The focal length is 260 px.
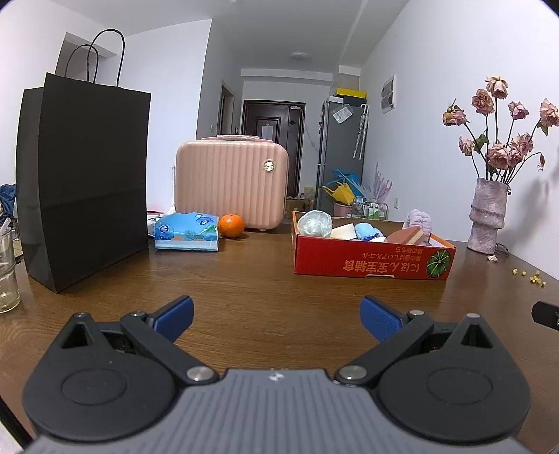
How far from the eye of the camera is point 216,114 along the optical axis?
3.227 meters

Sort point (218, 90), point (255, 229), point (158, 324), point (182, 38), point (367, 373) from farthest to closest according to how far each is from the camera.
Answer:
point (218, 90) > point (182, 38) > point (255, 229) > point (158, 324) > point (367, 373)

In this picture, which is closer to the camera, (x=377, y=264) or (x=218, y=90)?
(x=377, y=264)

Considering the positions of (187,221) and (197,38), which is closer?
(187,221)

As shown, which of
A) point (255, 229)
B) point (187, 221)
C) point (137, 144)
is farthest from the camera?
point (255, 229)

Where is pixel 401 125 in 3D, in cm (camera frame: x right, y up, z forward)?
(103.7, 90.9, 189.0)

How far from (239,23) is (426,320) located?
11.447 ft

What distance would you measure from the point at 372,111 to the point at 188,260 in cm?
293.3

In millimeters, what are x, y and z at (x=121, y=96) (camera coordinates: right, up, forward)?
(-274, 239, 351)

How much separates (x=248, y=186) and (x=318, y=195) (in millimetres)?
2683

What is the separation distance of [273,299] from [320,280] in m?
0.105

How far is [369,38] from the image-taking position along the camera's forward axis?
2.278 meters

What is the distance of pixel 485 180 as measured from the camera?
2.020 ft

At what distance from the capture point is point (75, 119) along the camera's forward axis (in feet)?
0.886

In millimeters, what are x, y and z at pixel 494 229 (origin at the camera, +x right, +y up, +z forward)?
(695, 13, 625)

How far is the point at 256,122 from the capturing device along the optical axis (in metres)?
4.623

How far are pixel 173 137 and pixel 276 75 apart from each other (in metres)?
2.536

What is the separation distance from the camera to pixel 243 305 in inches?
13.24

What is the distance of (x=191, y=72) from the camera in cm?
242.9

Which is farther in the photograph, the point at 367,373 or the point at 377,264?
the point at 377,264

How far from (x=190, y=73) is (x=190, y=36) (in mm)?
542

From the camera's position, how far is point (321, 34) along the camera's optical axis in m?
2.516

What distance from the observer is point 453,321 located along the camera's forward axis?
1.003 ft
